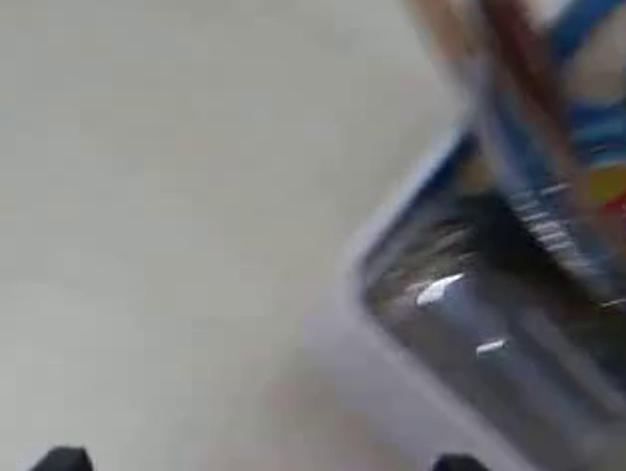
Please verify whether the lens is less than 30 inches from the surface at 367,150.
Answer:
yes
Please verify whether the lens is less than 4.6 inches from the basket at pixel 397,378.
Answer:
no
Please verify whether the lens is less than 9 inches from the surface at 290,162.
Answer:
no
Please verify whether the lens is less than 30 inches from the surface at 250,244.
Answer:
yes
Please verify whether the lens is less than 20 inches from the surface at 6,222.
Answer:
yes
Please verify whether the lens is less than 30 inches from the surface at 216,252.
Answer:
yes
